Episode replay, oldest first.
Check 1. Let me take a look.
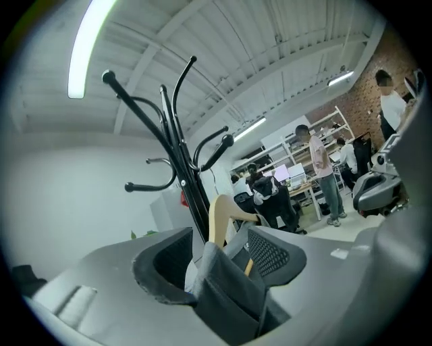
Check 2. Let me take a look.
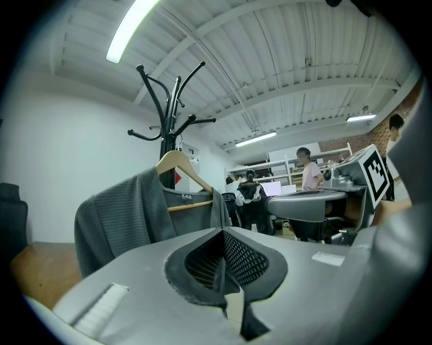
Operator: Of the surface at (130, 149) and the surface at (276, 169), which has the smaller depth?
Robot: surface at (130, 149)
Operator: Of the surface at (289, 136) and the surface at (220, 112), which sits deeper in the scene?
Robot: surface at (289, 136)
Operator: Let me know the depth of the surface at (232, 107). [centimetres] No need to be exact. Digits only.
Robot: 180
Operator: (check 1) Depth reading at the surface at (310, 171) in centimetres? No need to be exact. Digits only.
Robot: 202
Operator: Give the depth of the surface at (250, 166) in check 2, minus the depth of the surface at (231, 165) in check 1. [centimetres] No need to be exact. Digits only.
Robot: -69
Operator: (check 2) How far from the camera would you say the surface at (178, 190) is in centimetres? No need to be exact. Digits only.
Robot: 123
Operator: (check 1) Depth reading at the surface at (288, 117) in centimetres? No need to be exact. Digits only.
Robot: 246
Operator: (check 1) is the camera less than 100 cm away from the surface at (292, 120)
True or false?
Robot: false
